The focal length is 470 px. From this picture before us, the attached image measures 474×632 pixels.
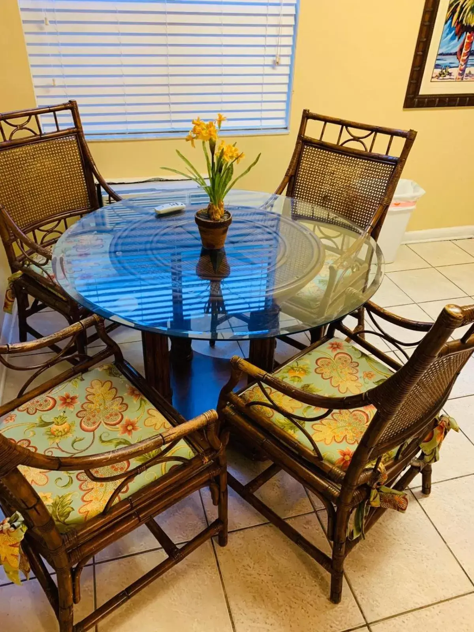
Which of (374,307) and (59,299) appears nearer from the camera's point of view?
(374,307)

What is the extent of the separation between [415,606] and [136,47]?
2.60m

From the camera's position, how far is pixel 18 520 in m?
0.99

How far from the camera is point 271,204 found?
2.06 meters

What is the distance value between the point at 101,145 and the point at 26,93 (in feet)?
1.34

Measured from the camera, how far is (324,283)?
151cm

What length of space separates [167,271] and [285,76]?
1723 mm

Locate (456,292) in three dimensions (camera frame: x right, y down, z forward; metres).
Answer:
(1.32, -0.14, 2.81)

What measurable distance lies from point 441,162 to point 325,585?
9.14 ft

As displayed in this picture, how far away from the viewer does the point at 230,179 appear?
1538 mm

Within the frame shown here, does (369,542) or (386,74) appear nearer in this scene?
(369,542)

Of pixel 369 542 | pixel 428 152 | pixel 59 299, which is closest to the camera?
pixel 369 542

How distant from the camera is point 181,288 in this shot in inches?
55.8

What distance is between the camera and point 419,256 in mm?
3223

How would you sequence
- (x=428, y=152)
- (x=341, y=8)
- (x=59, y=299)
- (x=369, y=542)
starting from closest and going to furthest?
(x=369, y=542) < (x=59, y=299) < (x=341, y=8) < (x=428, y=152)

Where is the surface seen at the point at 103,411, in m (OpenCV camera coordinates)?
(-0.38, 0.27, 1.32)

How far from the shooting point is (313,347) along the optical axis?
1.59m

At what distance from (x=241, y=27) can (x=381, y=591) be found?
8.42 feet

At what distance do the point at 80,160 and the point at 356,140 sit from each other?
1267 millimetres

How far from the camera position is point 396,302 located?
2.70 m

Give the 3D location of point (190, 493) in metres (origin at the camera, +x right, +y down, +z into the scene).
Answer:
(-0.12, 0.47, 1.25)

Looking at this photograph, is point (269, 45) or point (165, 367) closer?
point (165, 367)

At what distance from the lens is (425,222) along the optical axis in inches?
133
